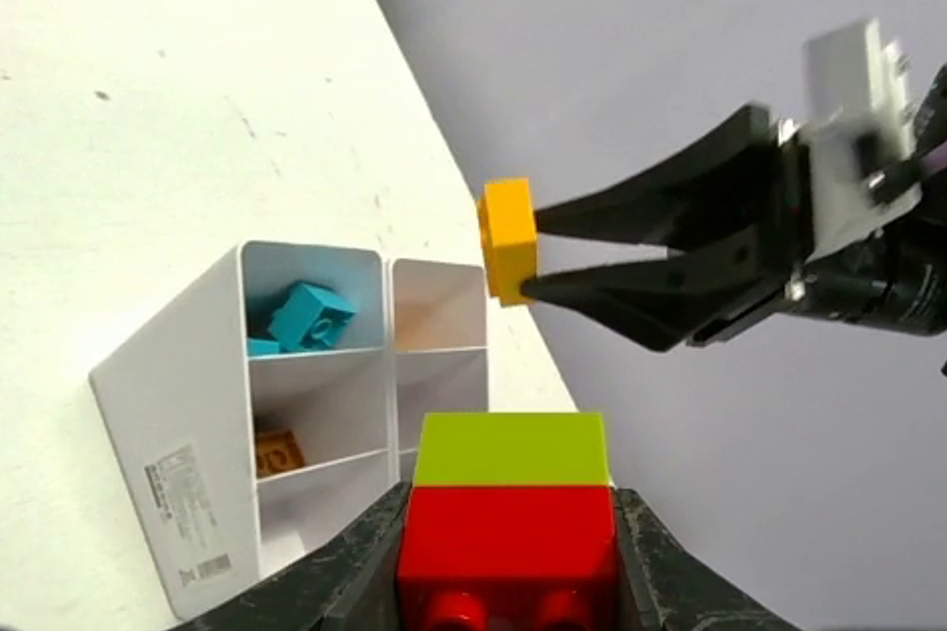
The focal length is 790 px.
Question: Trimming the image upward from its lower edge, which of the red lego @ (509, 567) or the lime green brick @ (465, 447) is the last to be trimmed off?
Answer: the lime green brick

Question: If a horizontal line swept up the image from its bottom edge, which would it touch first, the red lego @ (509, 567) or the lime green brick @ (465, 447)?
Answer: the red lego

